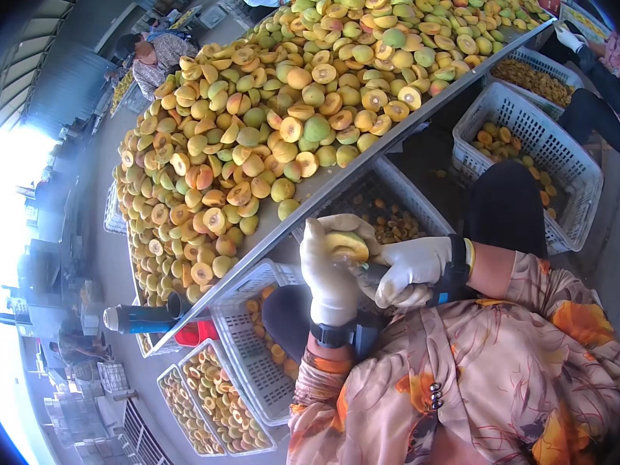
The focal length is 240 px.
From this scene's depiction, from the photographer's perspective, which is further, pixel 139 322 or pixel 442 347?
pixel 139 322

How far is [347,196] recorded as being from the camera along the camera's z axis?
0.950 meters

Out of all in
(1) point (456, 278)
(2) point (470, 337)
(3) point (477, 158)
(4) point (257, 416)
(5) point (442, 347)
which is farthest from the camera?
(4) point (257, 416)

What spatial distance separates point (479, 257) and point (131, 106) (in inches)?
169.19

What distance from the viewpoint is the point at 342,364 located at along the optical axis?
30.5 cm

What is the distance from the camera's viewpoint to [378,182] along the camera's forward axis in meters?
0.904

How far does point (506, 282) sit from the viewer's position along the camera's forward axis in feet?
0.740

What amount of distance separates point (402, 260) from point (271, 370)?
85.4cm

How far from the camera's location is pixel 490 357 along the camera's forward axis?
15.5 centimetres

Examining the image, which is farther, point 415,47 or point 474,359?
point 415,47

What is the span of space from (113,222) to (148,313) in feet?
2.756

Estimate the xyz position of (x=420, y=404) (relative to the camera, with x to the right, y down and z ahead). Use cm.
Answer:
(10.7, 16.9, 17.0)

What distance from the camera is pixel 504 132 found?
64.5 centimetres

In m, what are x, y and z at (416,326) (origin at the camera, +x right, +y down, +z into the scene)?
(0.148, 0.131, 0.291)

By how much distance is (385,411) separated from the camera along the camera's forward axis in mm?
183

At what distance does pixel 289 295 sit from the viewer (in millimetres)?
452

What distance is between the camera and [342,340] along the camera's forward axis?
31.1 cm

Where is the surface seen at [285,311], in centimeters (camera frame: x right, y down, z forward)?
(-5.0, 15.9, 46.1)

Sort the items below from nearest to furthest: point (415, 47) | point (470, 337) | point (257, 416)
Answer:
point (470, 337)
point (415, 47)
point (257, 416)

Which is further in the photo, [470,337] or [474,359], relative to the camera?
[470,337]

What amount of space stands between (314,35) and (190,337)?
1.328 meters

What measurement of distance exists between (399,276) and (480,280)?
122 mm

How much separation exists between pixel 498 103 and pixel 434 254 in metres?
0.801
